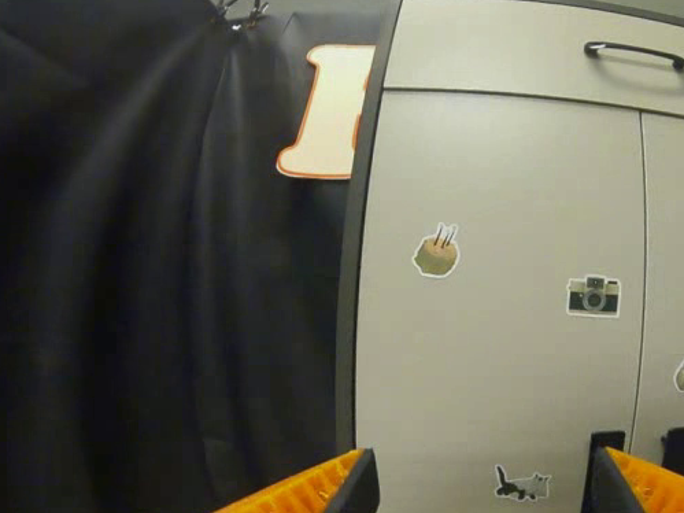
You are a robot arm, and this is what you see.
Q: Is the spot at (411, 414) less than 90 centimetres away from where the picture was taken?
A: Yes.
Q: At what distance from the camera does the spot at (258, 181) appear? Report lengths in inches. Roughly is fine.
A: 31
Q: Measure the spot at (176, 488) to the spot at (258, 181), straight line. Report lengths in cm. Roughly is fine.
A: 61
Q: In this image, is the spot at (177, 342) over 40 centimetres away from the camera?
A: Yes.
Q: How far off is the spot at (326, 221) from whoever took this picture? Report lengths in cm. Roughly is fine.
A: 76
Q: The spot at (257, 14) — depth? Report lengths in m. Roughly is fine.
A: 0.81
